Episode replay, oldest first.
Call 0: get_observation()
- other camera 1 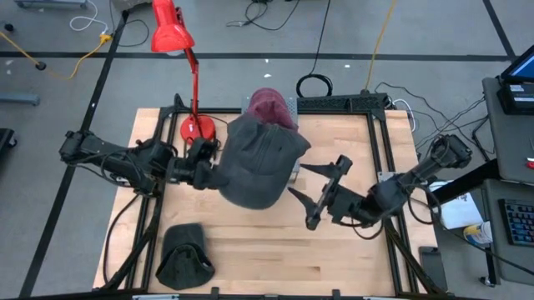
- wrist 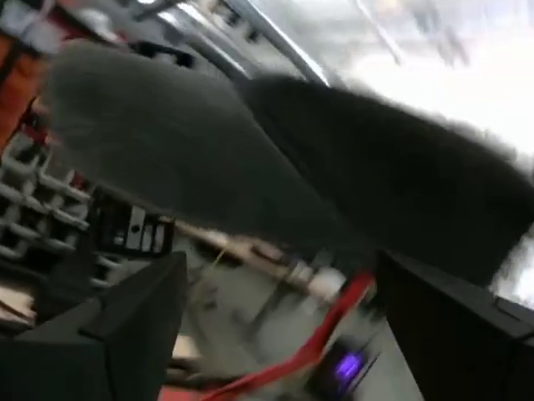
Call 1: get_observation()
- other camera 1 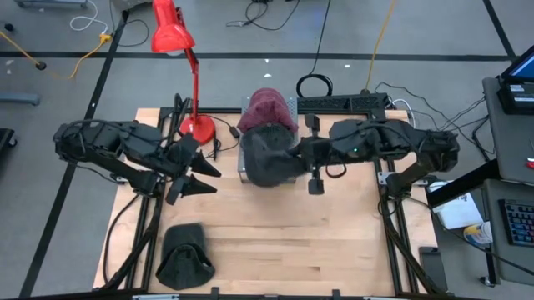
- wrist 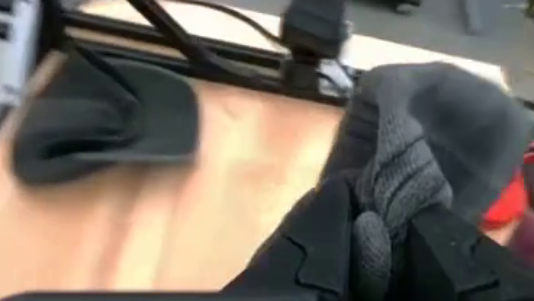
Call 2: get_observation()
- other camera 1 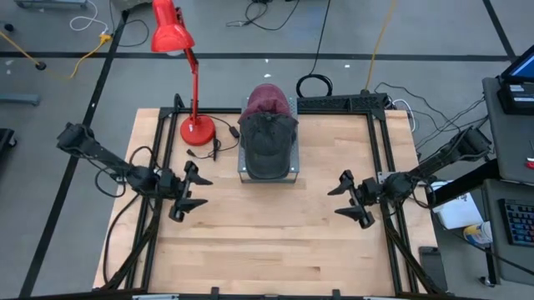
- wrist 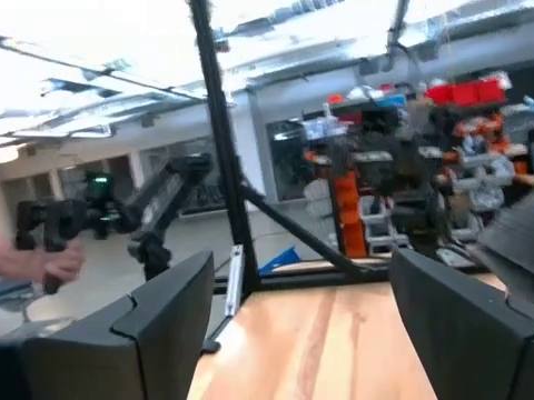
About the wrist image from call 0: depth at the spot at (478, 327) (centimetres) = 7
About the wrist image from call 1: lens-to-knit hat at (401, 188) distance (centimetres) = 9
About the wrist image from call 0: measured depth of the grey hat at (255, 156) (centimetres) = 14
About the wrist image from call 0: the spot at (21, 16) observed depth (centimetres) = 235
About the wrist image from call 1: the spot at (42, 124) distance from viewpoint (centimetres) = 58
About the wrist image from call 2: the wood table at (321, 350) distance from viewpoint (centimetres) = 51
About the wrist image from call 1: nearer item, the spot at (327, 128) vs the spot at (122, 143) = spot at (122, 143)
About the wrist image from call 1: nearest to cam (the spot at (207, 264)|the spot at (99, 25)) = spot at (207, 264)
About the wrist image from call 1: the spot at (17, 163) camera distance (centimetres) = 57
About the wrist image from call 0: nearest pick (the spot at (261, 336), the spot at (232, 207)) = spot at (232, 207)
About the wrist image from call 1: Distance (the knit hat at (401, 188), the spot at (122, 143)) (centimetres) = 54
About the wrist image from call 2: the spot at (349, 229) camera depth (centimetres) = 296
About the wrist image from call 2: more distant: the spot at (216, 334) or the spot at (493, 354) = spot at (216, 334)
